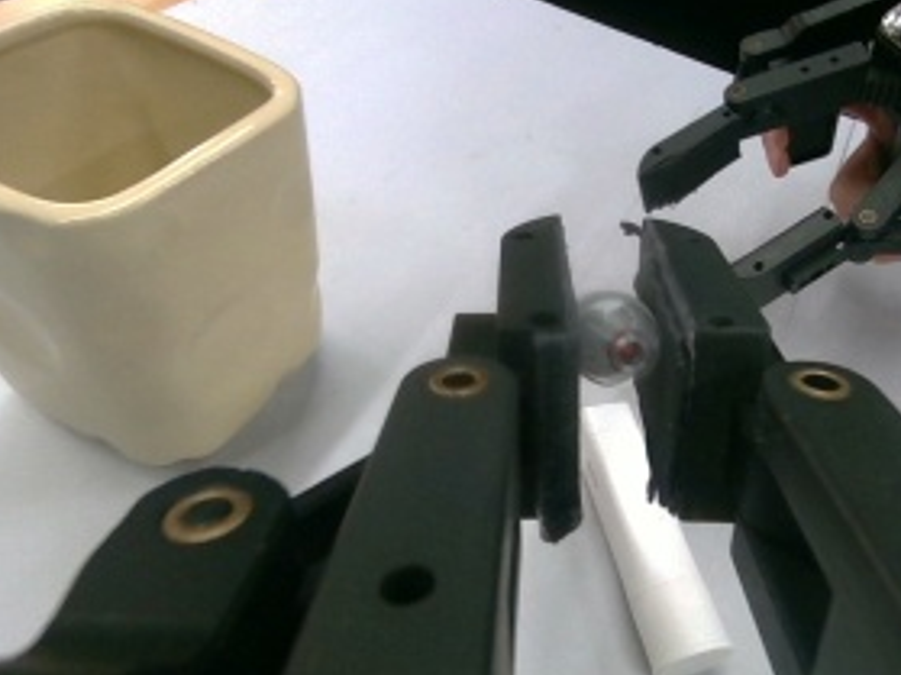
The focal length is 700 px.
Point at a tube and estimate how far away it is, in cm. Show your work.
Position in the image: (653, 563)
Opposite edges: (586, 407), (697, 672)
Size in pixels = √((697 - 586)² + (672 - 407)²) = 287 px
Physical size ≈ 9.0 cm
Depth = focal length × physical size / size in pixels = 700 × 9.0 / 287 = 22.0 cm
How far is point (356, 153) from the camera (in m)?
0.35
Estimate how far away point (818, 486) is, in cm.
6.4
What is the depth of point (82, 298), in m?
0.16
